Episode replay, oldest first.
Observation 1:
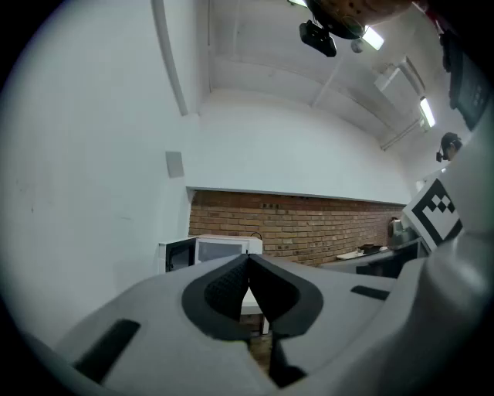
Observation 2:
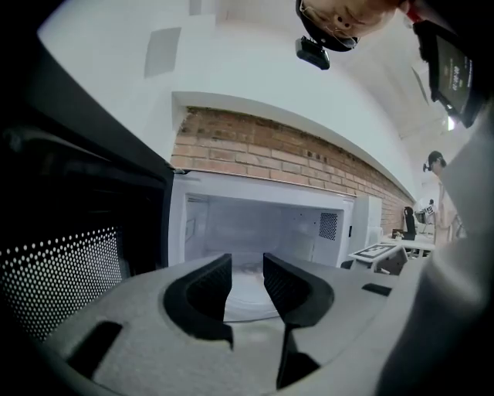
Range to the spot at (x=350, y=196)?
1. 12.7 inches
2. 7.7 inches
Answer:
2. 7.7 inches
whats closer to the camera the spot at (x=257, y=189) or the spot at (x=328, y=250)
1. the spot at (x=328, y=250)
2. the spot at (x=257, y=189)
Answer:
2. the spot at (x=257, y=189)
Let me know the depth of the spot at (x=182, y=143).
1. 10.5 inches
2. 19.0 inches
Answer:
2. 19.0 inches
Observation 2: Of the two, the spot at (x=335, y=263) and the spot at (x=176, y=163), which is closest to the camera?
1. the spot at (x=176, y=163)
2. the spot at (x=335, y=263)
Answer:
2. the spot at (x=335, y=263)
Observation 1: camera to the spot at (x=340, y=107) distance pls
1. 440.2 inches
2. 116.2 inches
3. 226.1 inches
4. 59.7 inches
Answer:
4. 59.7 inches
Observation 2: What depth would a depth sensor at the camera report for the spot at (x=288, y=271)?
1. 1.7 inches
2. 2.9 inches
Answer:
2. 2.9 inches
